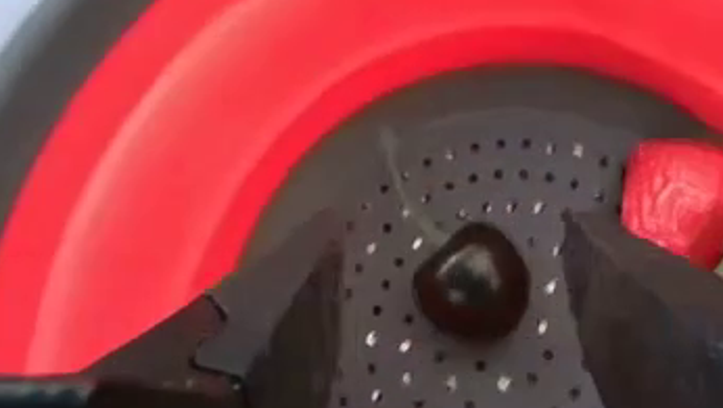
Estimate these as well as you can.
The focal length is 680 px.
Q: Measured against the strawberry at (x=696, y=197), does the cherry sit left or right in the frame?
A: Left
Q: Should the gripper move down or up in the image if it needs to close in on the cherry?
A: Down
Q: In the picture, does the path from the strawberry at (x=696, y=197) to the cherry go down or up?
A: Down
